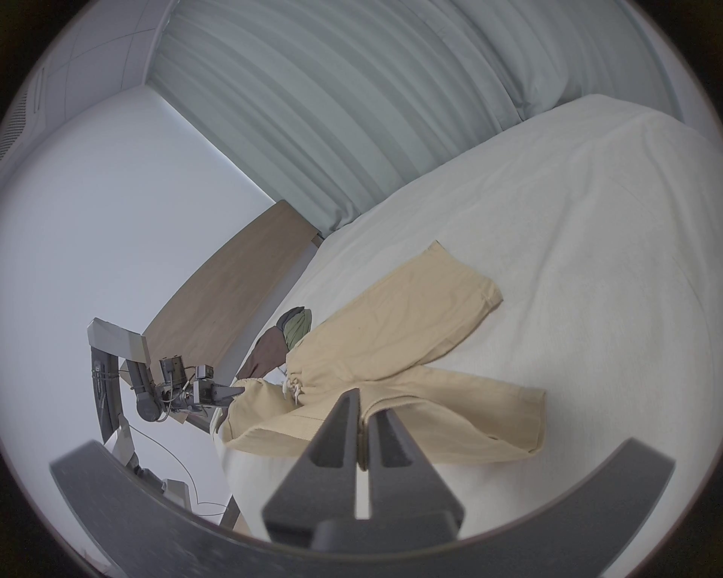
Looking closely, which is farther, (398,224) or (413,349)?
(398,224)

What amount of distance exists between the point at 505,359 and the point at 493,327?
1.71 inches

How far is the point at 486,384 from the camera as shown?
0.17 meters

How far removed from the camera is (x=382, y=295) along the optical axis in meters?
0.41

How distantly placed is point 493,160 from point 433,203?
0.887 ft

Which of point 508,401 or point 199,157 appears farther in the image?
point 199,157

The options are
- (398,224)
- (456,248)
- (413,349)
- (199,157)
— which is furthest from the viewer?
(199,157)

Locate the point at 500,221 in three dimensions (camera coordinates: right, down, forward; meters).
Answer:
(0.264, -0.128, 0.310)

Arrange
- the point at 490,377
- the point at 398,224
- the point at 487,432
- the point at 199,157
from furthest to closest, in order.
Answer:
the point at 199,157 → the point at 398,224 → the point at 490,377 → the point at 487,432

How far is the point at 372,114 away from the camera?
0.81 meters

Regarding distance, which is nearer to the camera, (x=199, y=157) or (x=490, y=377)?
(x=490, y=377)

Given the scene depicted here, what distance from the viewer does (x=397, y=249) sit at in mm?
537

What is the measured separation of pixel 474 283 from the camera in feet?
0.82

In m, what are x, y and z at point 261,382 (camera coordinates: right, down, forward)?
(-0.185, 0.173, 0.319)

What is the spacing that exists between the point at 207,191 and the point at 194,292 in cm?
74.5

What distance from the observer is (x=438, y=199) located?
22.90 inches

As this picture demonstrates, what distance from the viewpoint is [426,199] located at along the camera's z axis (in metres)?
0.65

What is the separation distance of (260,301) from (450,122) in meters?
1.42

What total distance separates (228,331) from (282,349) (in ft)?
1.89

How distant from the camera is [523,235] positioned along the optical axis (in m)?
0.25

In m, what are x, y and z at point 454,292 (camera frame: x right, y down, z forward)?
(0.140, 0.004, 0.276)

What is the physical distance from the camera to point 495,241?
0.950ft

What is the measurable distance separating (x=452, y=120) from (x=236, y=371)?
1701mm
